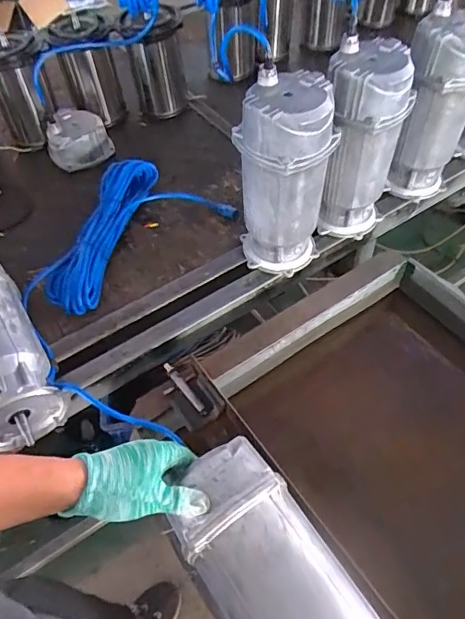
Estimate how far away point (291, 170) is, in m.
0.678
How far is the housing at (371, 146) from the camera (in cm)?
78.4
